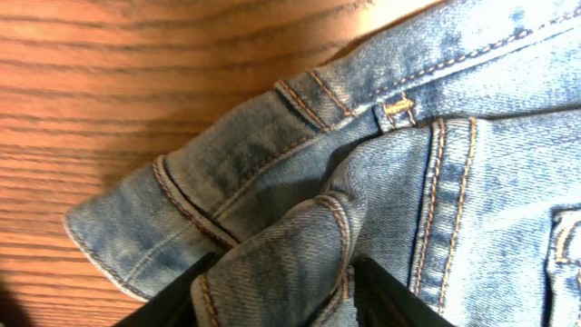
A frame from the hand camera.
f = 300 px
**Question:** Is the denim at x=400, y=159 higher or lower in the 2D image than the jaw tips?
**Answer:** higher

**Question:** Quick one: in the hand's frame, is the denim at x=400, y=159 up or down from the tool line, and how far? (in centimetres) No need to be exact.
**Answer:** 3 cm up

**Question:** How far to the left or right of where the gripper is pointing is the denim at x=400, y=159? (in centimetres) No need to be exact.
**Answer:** 3 cm right

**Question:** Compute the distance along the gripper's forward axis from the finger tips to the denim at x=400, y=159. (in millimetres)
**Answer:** 12 mm

